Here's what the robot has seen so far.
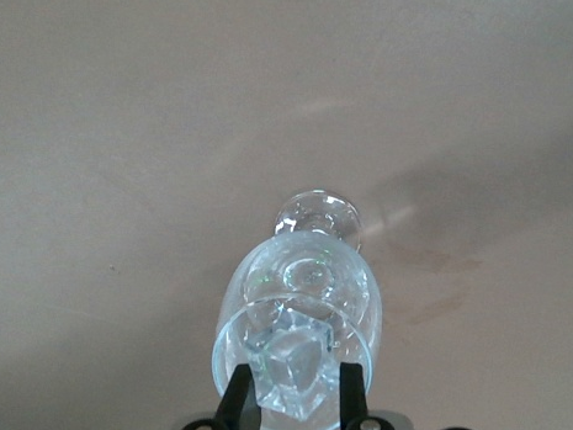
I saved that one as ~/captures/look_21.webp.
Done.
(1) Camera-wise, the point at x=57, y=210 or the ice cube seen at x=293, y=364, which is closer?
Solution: The ice cube seen at x=293, y=364.
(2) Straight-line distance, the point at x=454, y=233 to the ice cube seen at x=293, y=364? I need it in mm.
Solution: 235 mm.
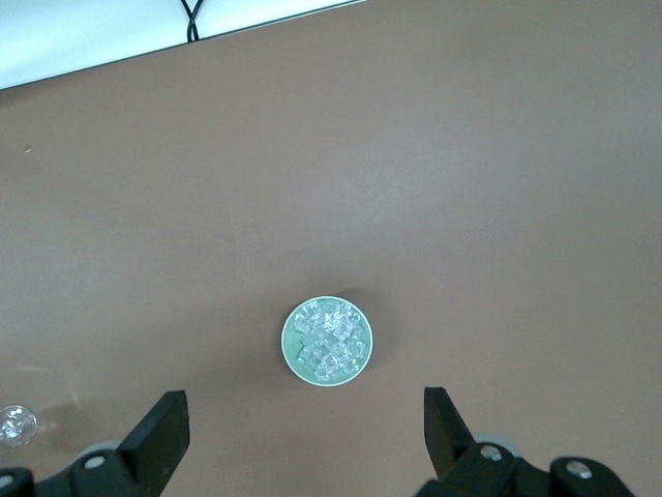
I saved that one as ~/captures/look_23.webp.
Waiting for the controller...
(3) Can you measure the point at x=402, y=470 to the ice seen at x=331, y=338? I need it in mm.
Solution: 260 mm.
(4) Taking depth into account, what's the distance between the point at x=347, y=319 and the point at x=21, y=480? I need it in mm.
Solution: 509 mm.
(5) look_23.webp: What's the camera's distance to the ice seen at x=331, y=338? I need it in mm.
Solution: 597 mm.
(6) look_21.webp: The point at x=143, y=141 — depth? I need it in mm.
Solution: 373 mm.
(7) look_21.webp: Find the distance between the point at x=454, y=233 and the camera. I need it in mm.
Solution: 359 mm.
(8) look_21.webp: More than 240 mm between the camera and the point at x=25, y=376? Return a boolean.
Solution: True
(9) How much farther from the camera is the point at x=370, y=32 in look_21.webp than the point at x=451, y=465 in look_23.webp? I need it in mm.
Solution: 218 mm.
